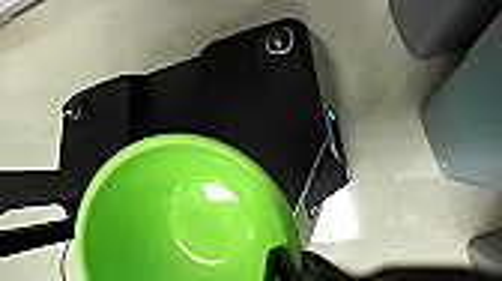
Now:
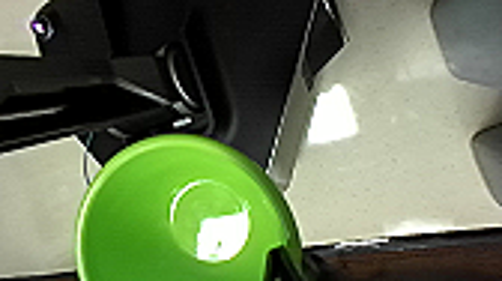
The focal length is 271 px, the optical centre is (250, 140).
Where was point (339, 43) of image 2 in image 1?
[342, 181]
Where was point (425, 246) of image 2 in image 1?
out of view
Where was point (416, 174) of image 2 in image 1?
out of view
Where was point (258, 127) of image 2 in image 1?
hidden
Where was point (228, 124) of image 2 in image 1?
hidden
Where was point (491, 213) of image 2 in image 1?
out of view
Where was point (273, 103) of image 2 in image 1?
hidden
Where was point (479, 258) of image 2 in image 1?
out of view
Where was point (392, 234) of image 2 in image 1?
out of view
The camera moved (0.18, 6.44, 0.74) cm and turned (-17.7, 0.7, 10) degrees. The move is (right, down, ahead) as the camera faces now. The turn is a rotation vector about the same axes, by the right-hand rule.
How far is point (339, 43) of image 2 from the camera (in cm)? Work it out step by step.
In image 1: (342, 181)
Lens distortion: small
With the camera's turn undone = (342, 181) rotated by (17.7, -0.7, -10) degrees = (338, 80)
Shift in y = 80 - 43 = 37 px
Pixels from centre = 80 - 140 = -60 px
Depth = (focal length × move down - pixels from centre × move ahead) / shift = (271 × 6.44 - (-60) × 0.74) / 37 = (1745.24 - (-44.4)) / 37 = 1789.64 / 37 = 48.4 cm
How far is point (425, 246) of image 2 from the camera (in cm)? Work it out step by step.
In image 1: out of view, so can't triangulate
Estimated depth ≈ 73.5 cm
